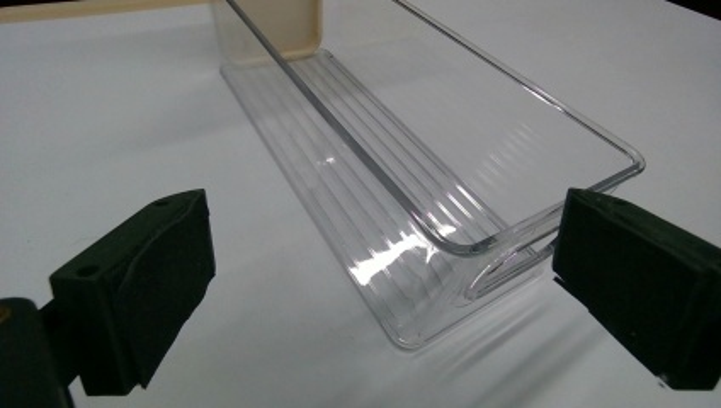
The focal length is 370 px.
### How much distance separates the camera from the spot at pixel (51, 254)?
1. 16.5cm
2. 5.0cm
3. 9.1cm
1

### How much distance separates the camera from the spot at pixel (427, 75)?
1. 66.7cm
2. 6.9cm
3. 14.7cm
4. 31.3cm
4

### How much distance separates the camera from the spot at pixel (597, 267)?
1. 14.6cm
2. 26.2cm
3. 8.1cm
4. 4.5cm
3

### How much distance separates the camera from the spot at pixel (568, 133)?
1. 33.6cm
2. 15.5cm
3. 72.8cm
2

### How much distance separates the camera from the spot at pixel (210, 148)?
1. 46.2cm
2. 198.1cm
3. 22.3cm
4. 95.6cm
3

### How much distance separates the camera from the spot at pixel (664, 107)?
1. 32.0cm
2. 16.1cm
1

